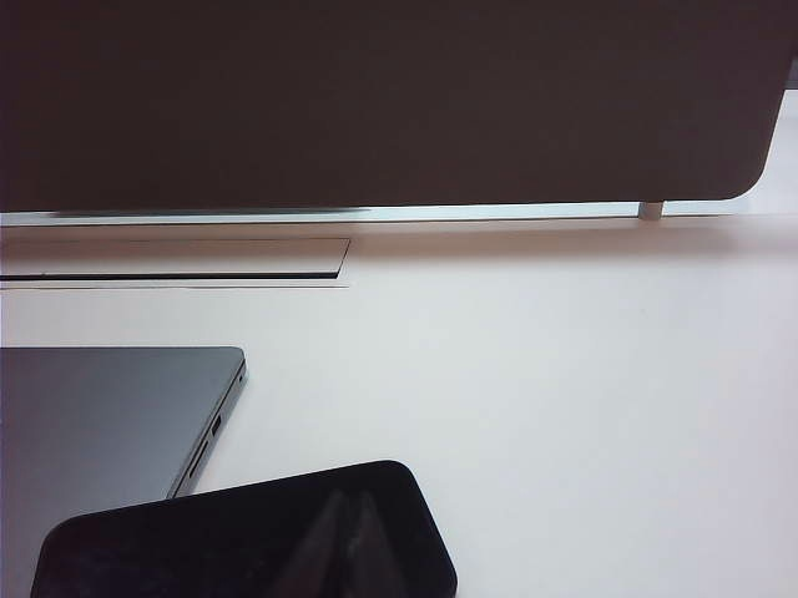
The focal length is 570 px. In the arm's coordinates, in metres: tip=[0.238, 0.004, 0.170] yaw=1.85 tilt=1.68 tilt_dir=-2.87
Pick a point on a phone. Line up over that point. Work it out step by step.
Phone: at (251, 537)
Spot straight below the gripper: below the image
Error right in the image ≈ -0.065 m
Error up in the image ≈ 0.110 m
Image right, in the arm's axes = (cos(yaw), sin(yaw)) = (cos(1.85), sin(1.85)) = (-0.276, 0.961)
Image up, in the arm's axes = (-sin(yaw), cos(yaw)) = (-0.961, -0.276)
Move = error right * image right + error up * image up = -0.065 * (-0.276, 0.961) + 0.110 * (-0.961, -0.276) = (-0.088, -0.093) m
Goal = tip + move = (0.238, 0.004) + (-0.088, -0.093) = (0.150, -0.089) m
Length of the move = sqrt((-0.088)^2 + (-0.093)^2) = 0.128 m
Lined up to begin with (within 0.02 m)? 0.128 >= 0.02, so no
